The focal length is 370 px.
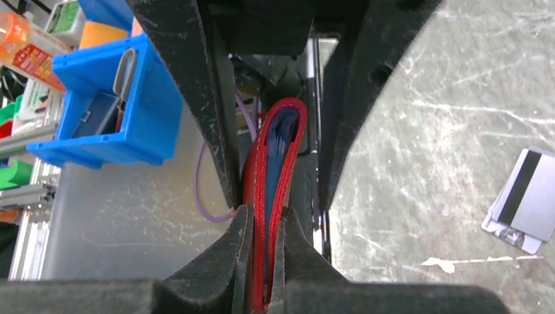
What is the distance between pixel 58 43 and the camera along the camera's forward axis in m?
0.722

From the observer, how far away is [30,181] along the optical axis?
75.9 cm

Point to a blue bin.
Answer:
(111, 101)

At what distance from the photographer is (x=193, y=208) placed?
1.792ft

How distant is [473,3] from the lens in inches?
18.96

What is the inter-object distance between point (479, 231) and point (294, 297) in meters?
0.423

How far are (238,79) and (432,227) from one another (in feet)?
0.907

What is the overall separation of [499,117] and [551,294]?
7.57 inches

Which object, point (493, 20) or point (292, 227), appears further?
point (493, 20)

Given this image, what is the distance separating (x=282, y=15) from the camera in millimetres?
146

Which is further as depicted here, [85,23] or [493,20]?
[85,23]

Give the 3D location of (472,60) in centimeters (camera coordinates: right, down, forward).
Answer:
(24.0, -11.9, 45.6)

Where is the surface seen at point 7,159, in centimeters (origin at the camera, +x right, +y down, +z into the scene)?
(-57.4, 0.5, 79.3)

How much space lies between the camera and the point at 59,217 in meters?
0.666

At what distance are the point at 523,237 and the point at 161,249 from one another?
0.461 meters

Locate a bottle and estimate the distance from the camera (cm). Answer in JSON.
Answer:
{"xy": [8, 37], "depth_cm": 64.5}

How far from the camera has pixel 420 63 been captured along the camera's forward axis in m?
0.483

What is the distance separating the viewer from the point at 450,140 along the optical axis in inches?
17.09

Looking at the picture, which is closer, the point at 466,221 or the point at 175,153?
the point at 466,221
